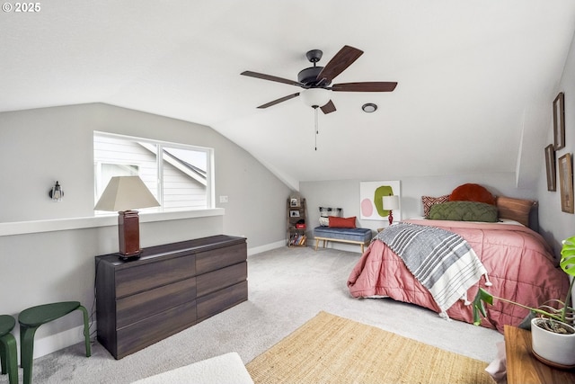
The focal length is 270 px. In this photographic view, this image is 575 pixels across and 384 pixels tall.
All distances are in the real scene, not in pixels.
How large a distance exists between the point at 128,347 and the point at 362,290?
2.26 meters

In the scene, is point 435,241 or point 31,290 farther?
point 435,241

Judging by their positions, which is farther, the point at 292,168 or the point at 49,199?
the point at 292,168

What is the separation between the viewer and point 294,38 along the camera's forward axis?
2.04 metres

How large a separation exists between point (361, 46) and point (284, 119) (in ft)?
5.94

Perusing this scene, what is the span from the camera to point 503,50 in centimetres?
225

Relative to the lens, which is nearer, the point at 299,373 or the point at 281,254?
the point at 299,373

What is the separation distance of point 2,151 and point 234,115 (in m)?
2.47

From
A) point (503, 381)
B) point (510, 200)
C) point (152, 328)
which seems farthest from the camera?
point (510, 200)

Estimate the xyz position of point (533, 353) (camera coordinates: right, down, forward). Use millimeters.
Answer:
(1116, 735, 1210)

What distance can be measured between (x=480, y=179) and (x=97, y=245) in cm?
502

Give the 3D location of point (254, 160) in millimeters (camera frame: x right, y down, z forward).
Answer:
(-651, -624, 5285)

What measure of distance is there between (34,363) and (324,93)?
302 cm

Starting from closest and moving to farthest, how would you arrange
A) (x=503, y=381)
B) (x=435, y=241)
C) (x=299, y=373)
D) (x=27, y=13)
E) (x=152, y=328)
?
(x=27, y=13) < (x=503, y=381) < (x=299, y=373) < (x=152, y=328) < (x=435, y=241)

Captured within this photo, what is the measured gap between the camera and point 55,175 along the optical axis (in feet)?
9.50

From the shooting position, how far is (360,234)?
187 inches

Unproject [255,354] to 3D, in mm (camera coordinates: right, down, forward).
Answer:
(-247, 1258, 2061)

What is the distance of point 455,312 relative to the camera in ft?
8.28

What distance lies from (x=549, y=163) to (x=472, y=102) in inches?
38.1

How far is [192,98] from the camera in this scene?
124 inches

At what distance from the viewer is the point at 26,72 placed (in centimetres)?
174

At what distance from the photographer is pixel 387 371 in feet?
6.05

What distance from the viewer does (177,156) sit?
166 inches
